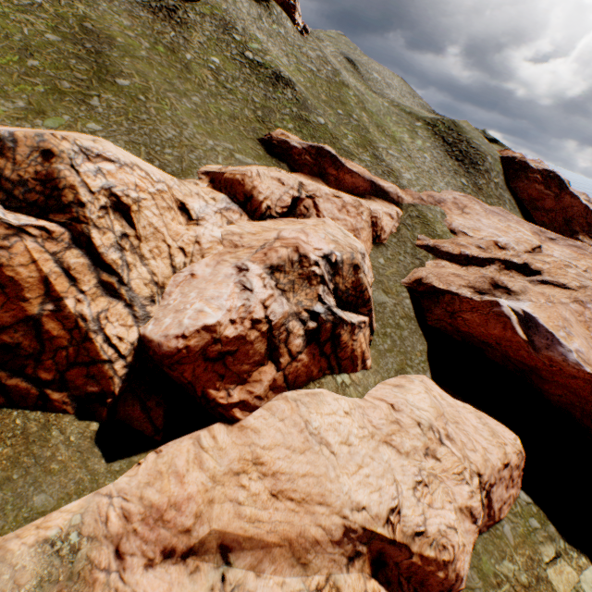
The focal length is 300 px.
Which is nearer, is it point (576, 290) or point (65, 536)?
point (65, 536)

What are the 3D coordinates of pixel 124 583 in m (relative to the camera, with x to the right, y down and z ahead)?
(-6.29, 10.53, 10.85)

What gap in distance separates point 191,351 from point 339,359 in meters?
9.41

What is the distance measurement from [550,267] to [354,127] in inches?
1210

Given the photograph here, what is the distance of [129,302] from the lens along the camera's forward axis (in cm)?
1495

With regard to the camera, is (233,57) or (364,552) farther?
(233,57)

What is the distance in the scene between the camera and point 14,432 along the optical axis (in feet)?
39.6

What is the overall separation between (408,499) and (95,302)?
684 inches

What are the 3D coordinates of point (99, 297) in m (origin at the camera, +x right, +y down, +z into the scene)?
(-9.17, 0.06, 13.81)

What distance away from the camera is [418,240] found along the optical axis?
33375 mm

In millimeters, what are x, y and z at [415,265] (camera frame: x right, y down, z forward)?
(12634, -3268, 31219)

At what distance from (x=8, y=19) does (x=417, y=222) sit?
42.5 m

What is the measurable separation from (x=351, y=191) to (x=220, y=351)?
2588cm

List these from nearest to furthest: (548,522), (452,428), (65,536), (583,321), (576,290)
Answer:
(65,536)
(452,428)
(548,522)
(583,321)
(576,290)

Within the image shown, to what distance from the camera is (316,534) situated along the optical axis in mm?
12805

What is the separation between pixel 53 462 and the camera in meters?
12.1

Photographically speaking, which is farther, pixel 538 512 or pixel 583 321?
pixel 583 321

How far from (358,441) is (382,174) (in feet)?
111

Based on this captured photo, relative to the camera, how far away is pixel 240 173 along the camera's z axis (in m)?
23.7

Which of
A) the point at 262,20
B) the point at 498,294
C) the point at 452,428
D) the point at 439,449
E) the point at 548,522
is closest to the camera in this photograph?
the point at 439,449

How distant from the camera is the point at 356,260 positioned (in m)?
19.8

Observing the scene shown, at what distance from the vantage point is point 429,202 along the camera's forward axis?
39188 millimetres

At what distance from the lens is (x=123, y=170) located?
15734 millimetres
